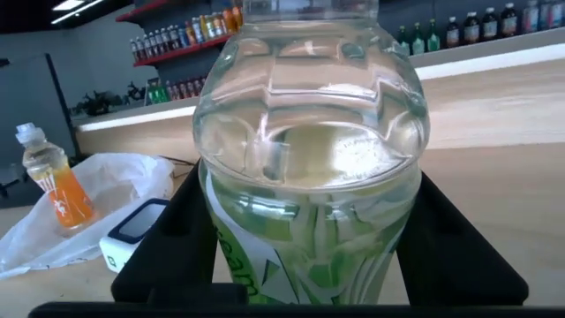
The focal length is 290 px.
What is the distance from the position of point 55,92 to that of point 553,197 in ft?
3.511

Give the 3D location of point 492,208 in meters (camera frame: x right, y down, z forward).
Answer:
(0.276, 0.067, 0.374)

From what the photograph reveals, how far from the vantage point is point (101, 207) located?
664mm

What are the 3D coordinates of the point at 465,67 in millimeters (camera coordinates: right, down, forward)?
(229, -113, 356)

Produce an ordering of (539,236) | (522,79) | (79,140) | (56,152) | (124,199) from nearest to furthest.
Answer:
(539,236)
(522,79)
(56,152)
(124,199)
(79,140)

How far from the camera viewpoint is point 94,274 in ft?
1.478

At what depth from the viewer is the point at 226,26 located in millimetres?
2056

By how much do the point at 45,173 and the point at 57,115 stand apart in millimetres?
321

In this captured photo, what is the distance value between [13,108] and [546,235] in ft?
4.088

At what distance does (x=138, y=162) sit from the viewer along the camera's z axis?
27.63 inches

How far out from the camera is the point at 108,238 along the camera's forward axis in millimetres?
427

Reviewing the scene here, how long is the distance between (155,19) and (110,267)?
241.4 cm

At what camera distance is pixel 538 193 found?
37.9 centimetres

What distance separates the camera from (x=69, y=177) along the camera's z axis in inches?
23.23

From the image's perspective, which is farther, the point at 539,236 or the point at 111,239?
the point at 111,239

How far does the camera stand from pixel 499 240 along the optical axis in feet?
1.071

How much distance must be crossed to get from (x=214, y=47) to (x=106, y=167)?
1756 mm

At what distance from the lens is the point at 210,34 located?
6.924 feet

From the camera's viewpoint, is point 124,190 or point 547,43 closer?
point 547,43

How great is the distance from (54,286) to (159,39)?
218.5 centimetres

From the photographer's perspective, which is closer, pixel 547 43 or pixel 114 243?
pixel 547 43

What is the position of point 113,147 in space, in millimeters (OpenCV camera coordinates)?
(-579, -34, 986)

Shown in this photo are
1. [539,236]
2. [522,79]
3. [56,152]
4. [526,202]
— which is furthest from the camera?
[56,152]
